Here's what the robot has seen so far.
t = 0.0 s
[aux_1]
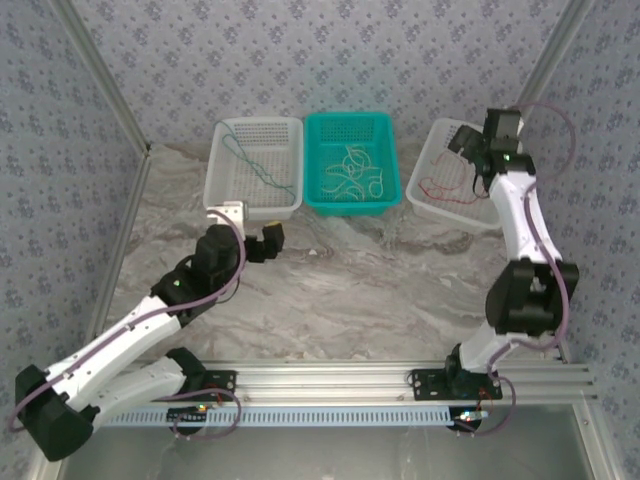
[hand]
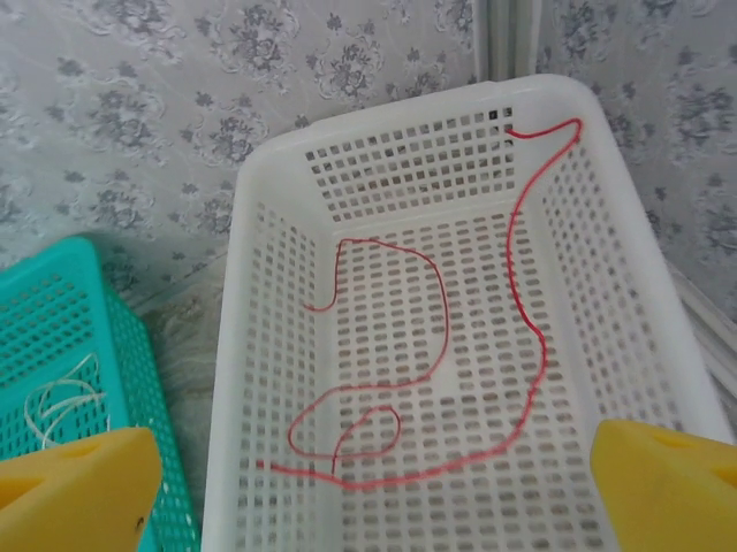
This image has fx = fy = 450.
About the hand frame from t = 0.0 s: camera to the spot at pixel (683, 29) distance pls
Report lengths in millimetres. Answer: 266 millimetres
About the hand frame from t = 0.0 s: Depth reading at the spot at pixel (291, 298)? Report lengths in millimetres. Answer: 354 millimetres
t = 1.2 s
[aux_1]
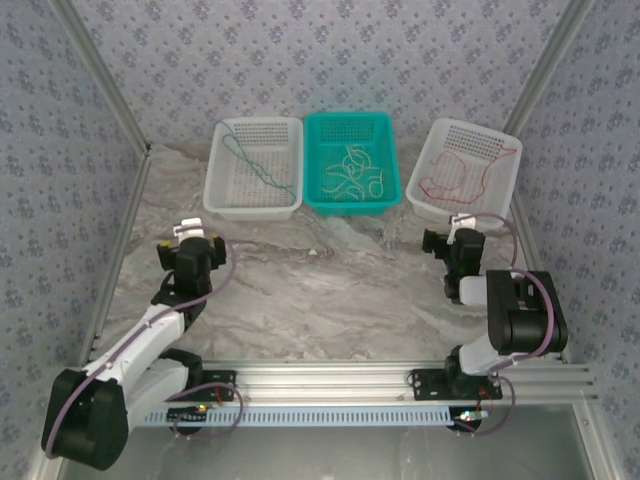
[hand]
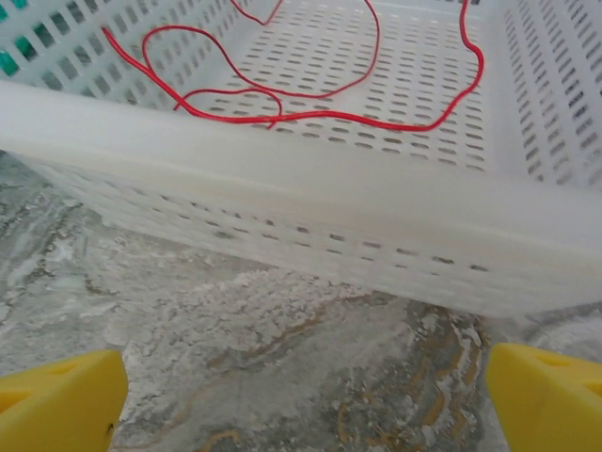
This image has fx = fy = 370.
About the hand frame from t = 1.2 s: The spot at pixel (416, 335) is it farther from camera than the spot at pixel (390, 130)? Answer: no
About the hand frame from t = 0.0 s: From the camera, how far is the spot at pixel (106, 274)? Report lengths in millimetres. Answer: 427 millimetres
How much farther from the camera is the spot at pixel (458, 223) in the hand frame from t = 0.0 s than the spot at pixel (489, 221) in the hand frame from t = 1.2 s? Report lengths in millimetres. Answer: 338 millimetres
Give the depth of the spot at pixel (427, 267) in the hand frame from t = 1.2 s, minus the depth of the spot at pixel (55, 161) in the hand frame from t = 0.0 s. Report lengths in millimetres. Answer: -211 millimetres
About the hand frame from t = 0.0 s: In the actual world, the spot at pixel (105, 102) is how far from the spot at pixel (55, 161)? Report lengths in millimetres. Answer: 60 millimetres
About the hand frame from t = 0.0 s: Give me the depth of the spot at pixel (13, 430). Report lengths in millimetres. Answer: 422 millimetres
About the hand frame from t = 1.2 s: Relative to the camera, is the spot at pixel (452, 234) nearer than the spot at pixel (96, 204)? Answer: yes
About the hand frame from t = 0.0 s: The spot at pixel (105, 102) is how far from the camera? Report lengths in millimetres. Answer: 311 millimetres
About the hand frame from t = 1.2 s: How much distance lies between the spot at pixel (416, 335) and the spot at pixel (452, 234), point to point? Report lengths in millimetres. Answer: 106 millimetres
